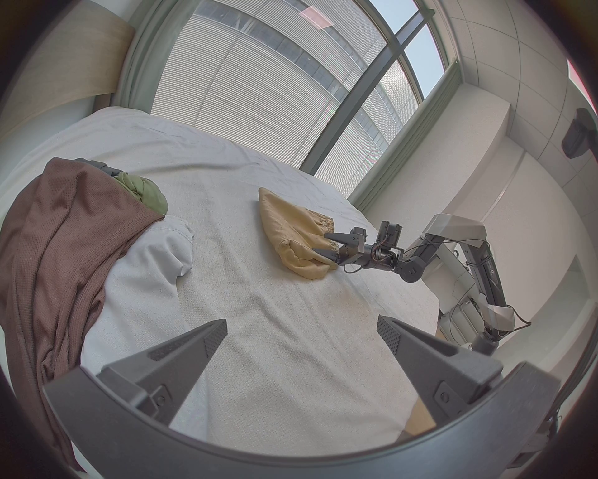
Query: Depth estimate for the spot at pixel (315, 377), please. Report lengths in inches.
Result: Roughly 7.4 inches from the viewpoint.
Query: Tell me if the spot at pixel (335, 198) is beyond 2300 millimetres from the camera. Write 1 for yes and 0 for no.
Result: 0
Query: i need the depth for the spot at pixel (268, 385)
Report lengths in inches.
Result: The camera is 6.0 inches from the spot at pixel (268, 385).
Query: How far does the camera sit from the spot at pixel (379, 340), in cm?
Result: Approximately 31.4 centimetres.
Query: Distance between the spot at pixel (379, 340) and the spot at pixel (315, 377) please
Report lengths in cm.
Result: Looks like 20.8 centimetres.
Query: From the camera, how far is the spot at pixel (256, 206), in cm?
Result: Maybe 44.8 centimetres.
